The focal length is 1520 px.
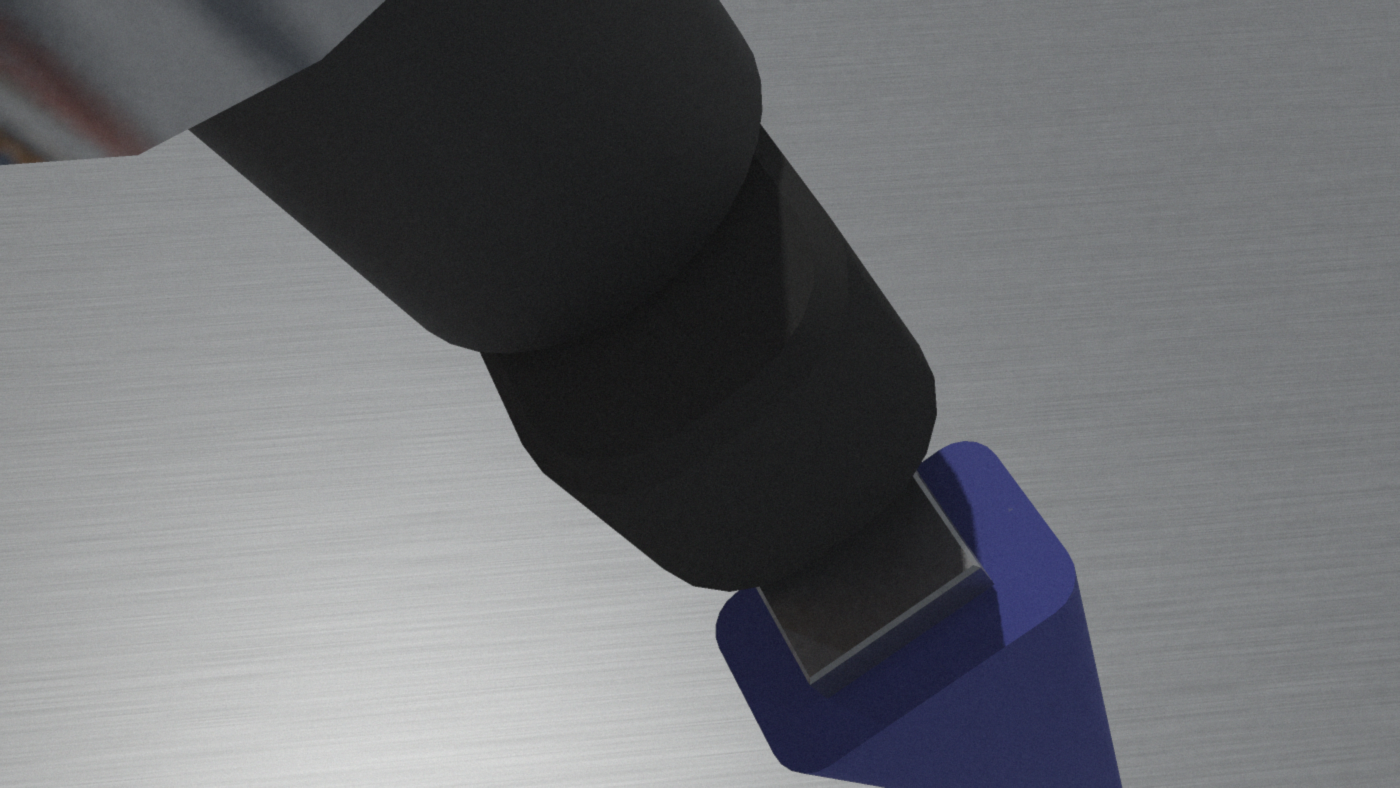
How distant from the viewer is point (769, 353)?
150 mm

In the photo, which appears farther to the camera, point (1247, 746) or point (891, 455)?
point (1247, 746)

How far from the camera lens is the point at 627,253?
0.495 feet

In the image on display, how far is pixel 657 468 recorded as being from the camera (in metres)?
0.15

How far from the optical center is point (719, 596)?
26.47 inches

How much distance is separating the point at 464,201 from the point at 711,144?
0.03m

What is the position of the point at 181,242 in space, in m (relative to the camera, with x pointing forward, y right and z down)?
(0.936, -0.319, -0.093)

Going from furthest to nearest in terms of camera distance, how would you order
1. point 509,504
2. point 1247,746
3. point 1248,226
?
point 1248,226, point 509,504, point 1247,746

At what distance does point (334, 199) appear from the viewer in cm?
13.9

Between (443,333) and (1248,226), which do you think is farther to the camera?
(1248,226)

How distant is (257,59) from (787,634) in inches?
3.60

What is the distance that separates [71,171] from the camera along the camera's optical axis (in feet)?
3.33

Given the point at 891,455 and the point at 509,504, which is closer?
the point at 891,455

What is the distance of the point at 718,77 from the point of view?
0.15m

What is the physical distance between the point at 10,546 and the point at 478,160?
65.4 centimetres

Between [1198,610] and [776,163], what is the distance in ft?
1.81

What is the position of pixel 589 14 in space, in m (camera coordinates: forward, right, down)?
(0.135, -0.010, -0.034)

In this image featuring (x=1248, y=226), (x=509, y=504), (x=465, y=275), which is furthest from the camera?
(x=1248, y=226)

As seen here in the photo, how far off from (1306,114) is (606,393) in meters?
1.01

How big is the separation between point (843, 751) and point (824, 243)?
57mm

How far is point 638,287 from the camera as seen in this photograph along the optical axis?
155 mm

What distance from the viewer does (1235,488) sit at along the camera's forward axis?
2.380 feet

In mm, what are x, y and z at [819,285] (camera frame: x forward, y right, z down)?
(151, 12, -11)
